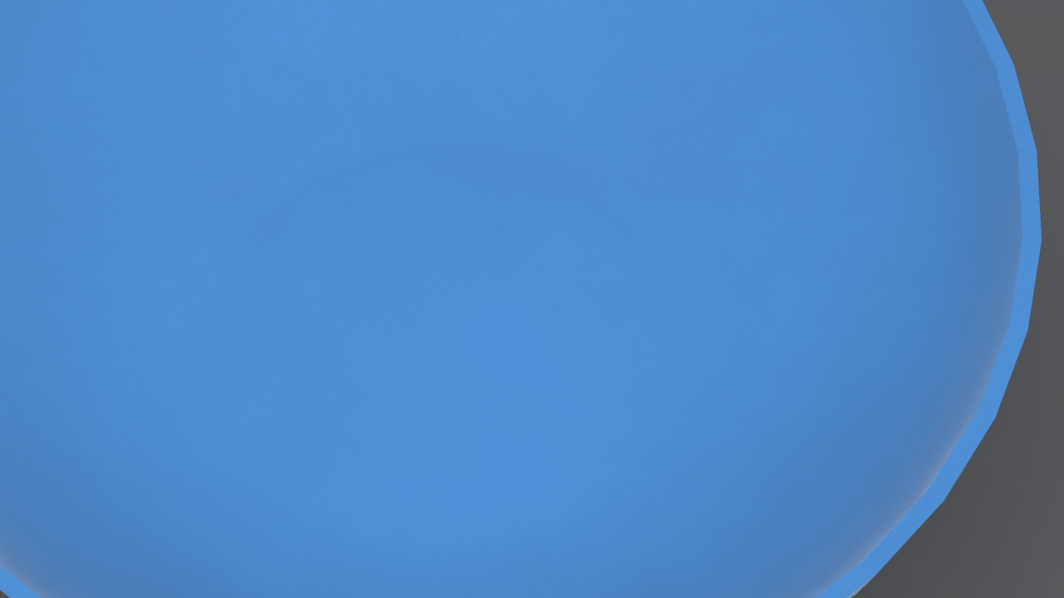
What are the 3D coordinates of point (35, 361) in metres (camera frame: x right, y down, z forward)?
(-0.081, 0.010, 0.776)

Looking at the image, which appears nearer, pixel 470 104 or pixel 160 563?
pixel 160 563

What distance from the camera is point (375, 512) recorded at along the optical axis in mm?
772

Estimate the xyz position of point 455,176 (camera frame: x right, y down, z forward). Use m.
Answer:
(-0.013, -0.021, 0.805)

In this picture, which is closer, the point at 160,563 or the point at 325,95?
the point at 160,563

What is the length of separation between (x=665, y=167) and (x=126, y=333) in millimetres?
95

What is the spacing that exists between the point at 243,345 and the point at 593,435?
6.0 centimetres

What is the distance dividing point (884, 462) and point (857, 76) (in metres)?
0.073

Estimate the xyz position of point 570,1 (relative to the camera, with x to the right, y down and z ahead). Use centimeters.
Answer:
(0.7, -5.1, 81.3)

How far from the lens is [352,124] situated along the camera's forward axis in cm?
81.0

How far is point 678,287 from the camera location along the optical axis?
793mm

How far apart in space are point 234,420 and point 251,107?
0.196 feet

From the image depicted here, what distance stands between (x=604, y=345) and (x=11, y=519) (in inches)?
4.17

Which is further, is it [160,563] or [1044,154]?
[1044,154]

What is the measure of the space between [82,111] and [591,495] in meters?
0.109

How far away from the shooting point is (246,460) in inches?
30.59

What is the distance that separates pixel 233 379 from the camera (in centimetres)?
78.5

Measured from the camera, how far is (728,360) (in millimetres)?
785

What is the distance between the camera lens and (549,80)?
2.667 feet

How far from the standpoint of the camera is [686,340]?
0.788 m

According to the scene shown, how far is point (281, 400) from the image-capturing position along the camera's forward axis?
78.3 centimetres
